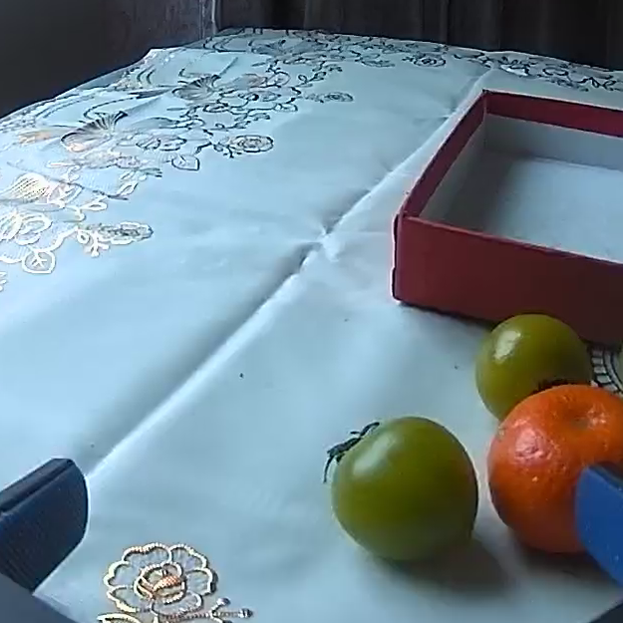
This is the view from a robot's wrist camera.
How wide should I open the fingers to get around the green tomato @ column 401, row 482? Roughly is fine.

Approx. 3 centimetres

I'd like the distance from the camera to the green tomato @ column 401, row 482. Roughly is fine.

Approx. 16 centimetres

